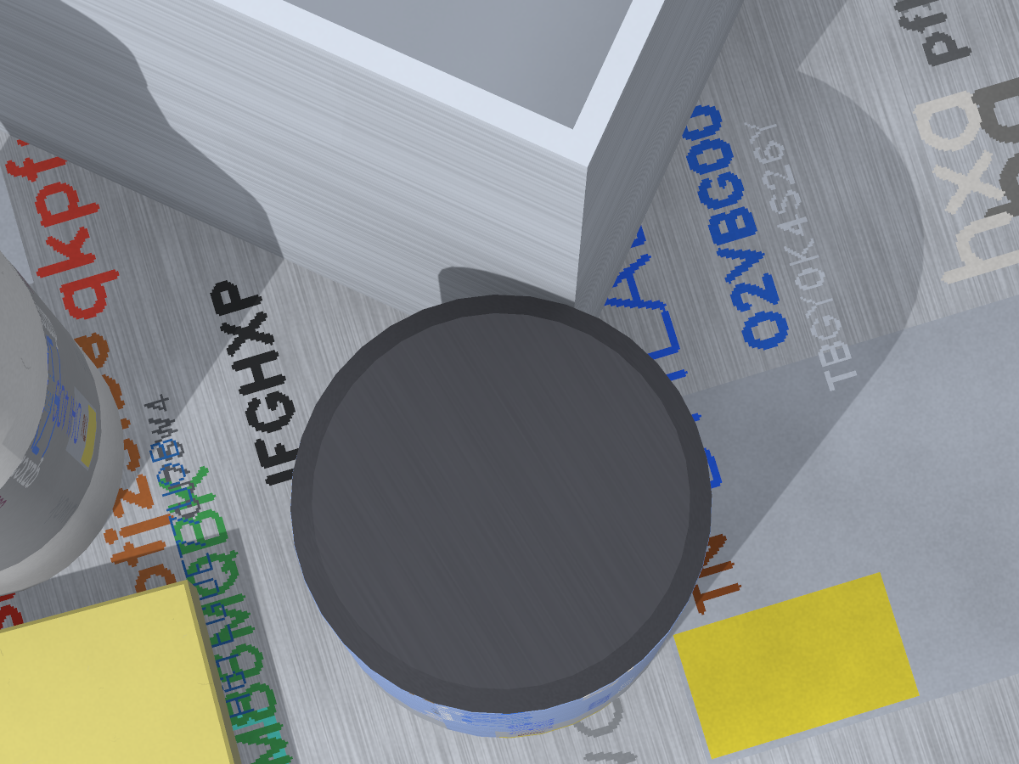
More than 440 mm between the camera and the point at x=339, y=611? Return a boolean. True
Camera distance of the can seen at x=501, y=513 in mm? No need to be exact. Roughly 594 mm from the viewpoint.
Determine whether the point at x=932, y=163 is positioned at a distance of less than 1700 mm from the camera. Return a boolean. True
What depth does the camera see the point at x=456, y=591 at in mm? No need to be exact. The camera is 592 mm from the point at x=456, y=591.
Distance of the point at x=336, y=233 from the lens in mm? No need to be exact. Roughly 650 mm from the viewpoint.
what's the gap in depth from the point at x=516, y=578 to the point at x=804, y=678
Report lengths in mm. No need to be exact. 107 mm more distance.
For this image, determine the depth of the point at x=711, y=570. Report lengths in mm. No need to be exact. The depth is 703 mm.
